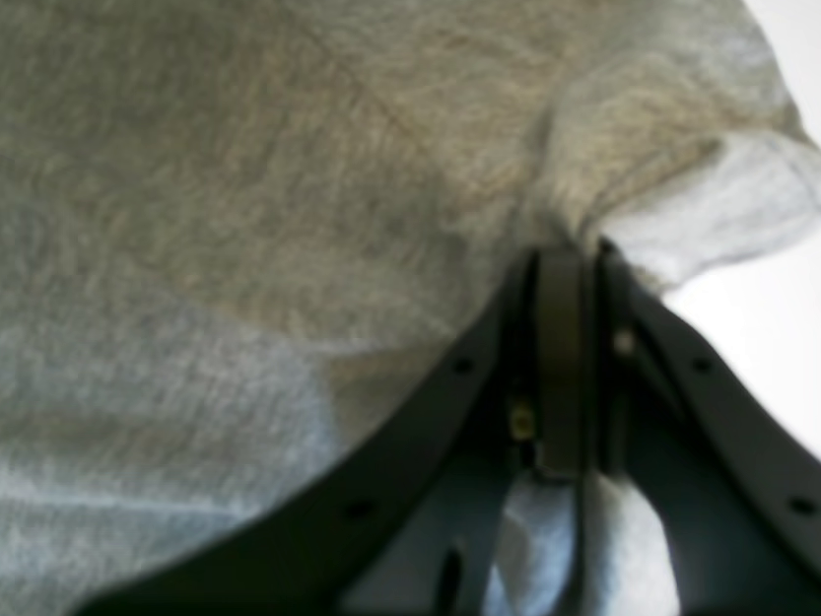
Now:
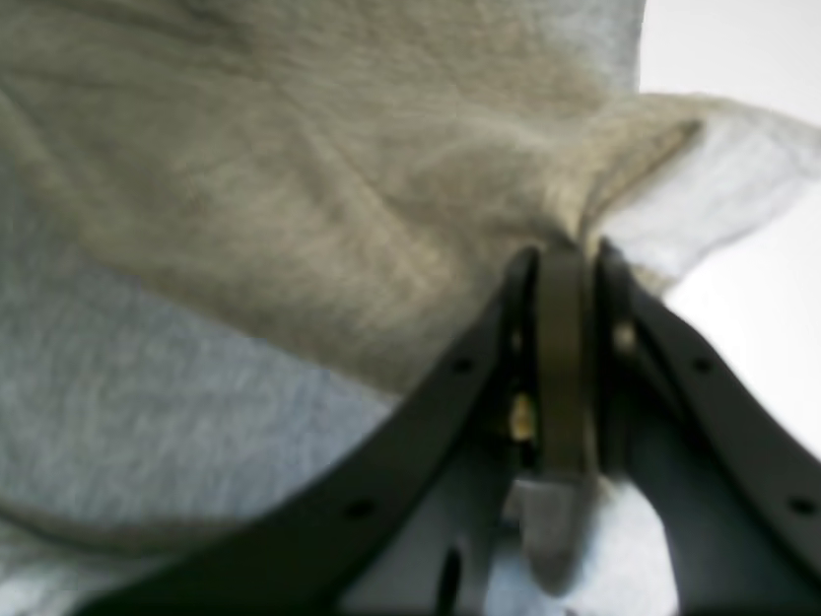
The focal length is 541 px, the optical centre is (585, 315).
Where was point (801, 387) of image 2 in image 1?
[796, 377]
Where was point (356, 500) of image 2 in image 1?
on the gripper
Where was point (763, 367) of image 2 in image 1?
[745, 355]
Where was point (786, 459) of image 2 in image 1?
on the gripper
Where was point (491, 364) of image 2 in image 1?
on the gripper
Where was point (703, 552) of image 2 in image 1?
on the gripper
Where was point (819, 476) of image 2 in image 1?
on the gripper
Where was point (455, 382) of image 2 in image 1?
on the gripper
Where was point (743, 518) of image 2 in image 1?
on the gripper
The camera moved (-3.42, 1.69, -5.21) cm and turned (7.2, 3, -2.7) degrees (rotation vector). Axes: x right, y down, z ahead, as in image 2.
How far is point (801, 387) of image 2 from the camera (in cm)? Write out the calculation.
Match in image 1: (796, 377)
Lens distortion: small
Corrected for the turn = (796, 377) rotated by (-7.2, -3, 2.7) degrees = (764, 455)
Parallax in y = 455 − 387 = 68 px
Pixels from centre = 455 − 315 = 140 px
Depth = (focal length × move down − pixels from centre × move ahead) / parallax = (541 × 1.69 − 140 × (-5.21)) / 68 = (914.29 − (-729.4)) / 68 = 1643.69 / 68 = 24.2 cm
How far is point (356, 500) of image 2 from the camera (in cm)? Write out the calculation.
Match in image 1: it moves with the camera, so can't triangulate
Depth by eye ≈ 6.0 cm
